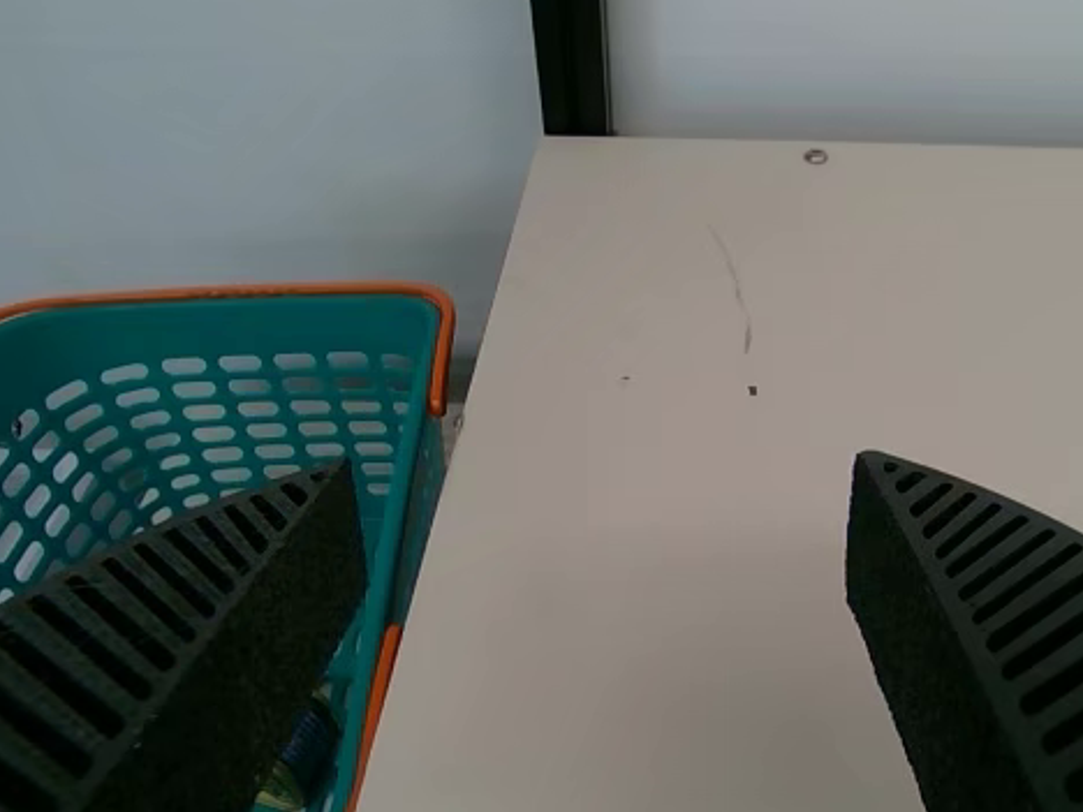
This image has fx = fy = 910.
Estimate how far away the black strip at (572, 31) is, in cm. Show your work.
Actual span ~ 4.0 cm
Opposite edges: (536, 33), (605, 30)
Span in the image = sqrt((605 - 536)**2 + (33 - 30)**2) = 69 px
Distance from the camera = focal length * actual span / span in the image = 910 * 4.0 / 69 = 52.8 cm
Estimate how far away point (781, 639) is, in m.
0.323
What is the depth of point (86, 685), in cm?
8.4
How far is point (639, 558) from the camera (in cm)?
34.5
